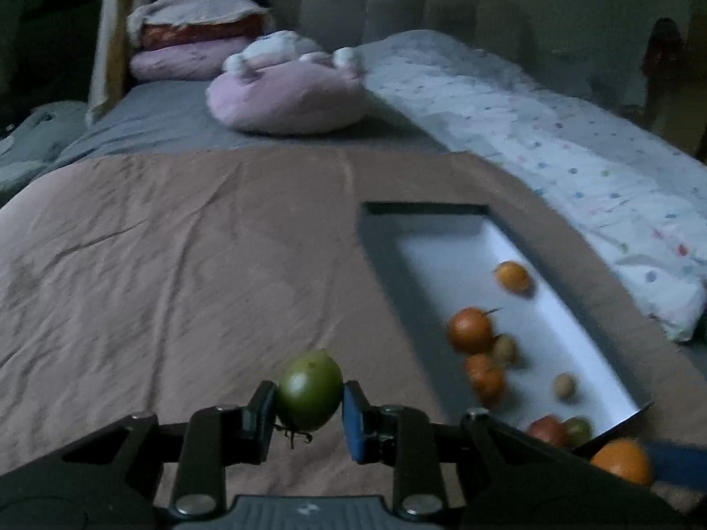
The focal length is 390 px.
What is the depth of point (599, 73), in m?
1.745
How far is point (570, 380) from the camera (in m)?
0.258
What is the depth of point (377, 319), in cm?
32.2
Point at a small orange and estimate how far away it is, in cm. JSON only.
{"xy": [622, 457], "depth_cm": 9.7}
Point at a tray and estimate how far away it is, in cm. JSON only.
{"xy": [434, 257], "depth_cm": 39.5}
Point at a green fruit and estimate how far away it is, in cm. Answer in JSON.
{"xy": [309, 392], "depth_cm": 14.2}
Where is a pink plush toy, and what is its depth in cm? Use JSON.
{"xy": [314, 93], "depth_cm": 59.2}
